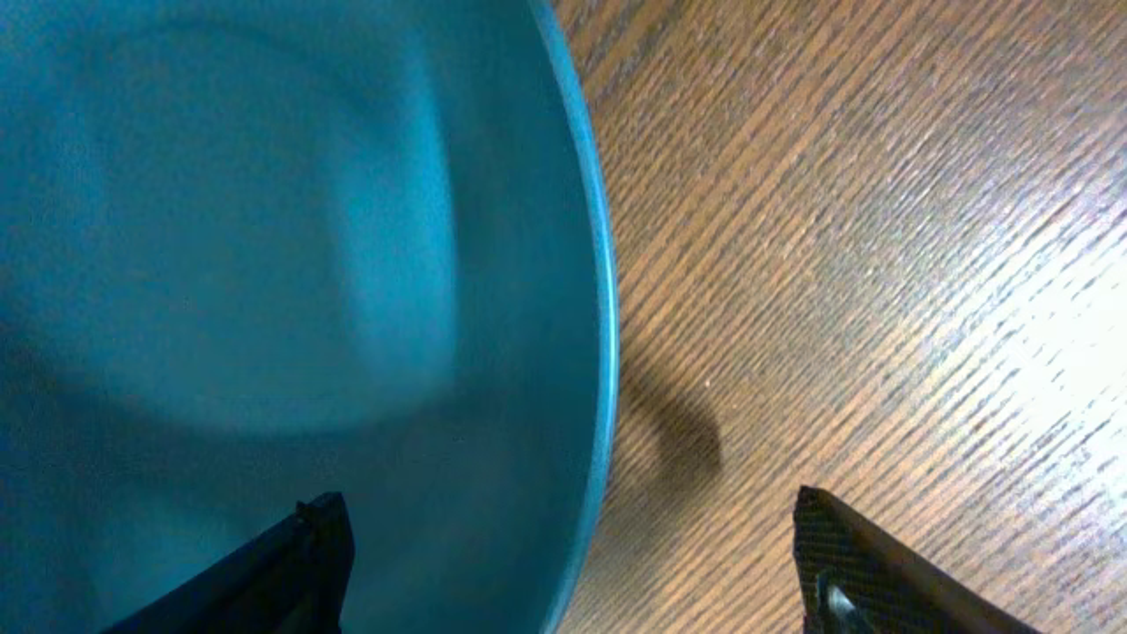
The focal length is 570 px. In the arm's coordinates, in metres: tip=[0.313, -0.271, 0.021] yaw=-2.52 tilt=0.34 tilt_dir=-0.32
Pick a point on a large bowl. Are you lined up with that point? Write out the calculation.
Large bowl: pixel (307, 261)
Where the gripper would land: (585, 455)
Error right in the image ≈ -0.065 m
Error up in the image ≈ 0.040 m
Image right, in the arm's axes = (cos(yaw), sin(yaw)) = (cos(-2.52), sin(-2.52)) = (-0.813, -0.582)
Image up, in the arm's axes = (-sin(yaw), cos(yaw)) = (0.582, -0.813)
Move = error right * image right + error up * image up = -0.065 * (-0.813, -0.582) + 0.040 * (0.582, -0.813) = (0.076, 0.005) m
New position = tip + move = (0.313, -0.271) + (0.076, 0.005) = (0.389, -0.266) m
Length of the move = sqrt(0.076^2 + 0.005^2) = 0.076 m
Lined up (within 0.02 m)? 0.076 >= 0.02, so no
